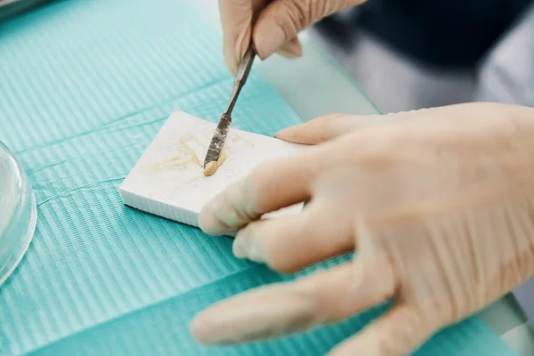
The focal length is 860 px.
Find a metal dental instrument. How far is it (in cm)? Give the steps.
Position in the image: (227, 116)
Endpoints: (206, 174), (252, 46)
Size in pixels = sqrt((252 - 206)^2 + (174 - 46)^2) = 136 px
Actual size ≈ 6.0 cm
Distance = focal length * actual size / size in pixels = 860 * 6.0 / 136 = 37.9 cm
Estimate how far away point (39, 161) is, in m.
0.390
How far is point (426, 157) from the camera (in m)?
0.317
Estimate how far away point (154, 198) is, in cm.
35.6
